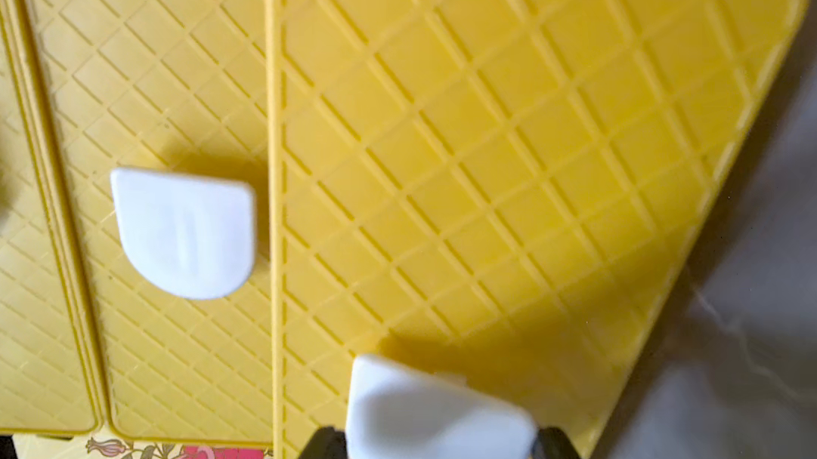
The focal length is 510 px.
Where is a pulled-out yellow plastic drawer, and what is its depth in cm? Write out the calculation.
Position in the image: (526, 55)
Endpoints: (272, 167), (732, 159)
Apparent span = √((732 - 272)² + (167 - 159)²) = 460 px
True span ≈ 7.1 cm
Distance from the camera = focal length · true span / apparent span = 510 · 7.1 / 460 = 7.9 cm
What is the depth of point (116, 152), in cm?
13.9
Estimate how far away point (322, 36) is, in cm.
7.1
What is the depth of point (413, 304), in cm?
9.2
